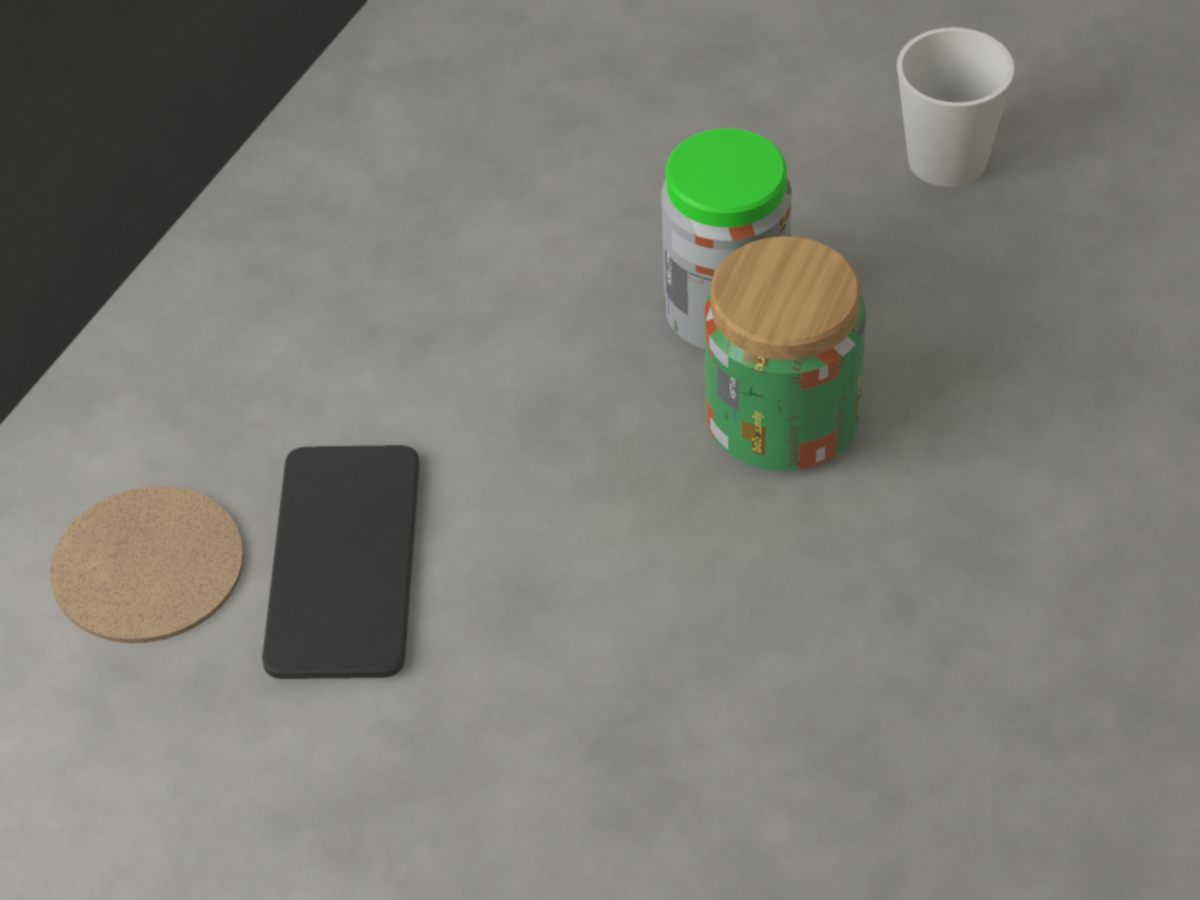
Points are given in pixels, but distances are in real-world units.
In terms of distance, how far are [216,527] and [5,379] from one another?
0.30 meters

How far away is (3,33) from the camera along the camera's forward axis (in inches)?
61.38

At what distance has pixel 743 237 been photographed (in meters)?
1.45

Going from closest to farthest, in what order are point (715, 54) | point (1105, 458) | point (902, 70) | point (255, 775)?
point (255, 775), point (1105, 458), point (902, 70), point (715, 54)

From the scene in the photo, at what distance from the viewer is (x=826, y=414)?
143.6 cm

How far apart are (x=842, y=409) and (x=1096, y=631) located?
0.591 ft

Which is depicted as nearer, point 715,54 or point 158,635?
point 158,635

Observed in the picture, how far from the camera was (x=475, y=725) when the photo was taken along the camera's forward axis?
1372 mm

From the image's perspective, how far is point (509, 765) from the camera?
53.35 inches

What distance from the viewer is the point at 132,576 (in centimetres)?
143.7

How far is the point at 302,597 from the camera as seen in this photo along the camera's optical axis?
141.9 cm

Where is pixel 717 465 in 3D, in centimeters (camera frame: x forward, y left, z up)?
(147.6, -6.5, -0.9)

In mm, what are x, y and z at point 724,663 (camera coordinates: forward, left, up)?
(1390, -65, -111)

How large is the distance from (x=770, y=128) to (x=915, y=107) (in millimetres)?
116

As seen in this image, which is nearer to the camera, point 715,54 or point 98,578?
point 98,578

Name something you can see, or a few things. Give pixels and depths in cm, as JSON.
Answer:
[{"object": "phone", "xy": [342, 563], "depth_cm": 143.2}]

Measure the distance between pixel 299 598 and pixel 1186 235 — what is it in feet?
1.86

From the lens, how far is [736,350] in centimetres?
141.0
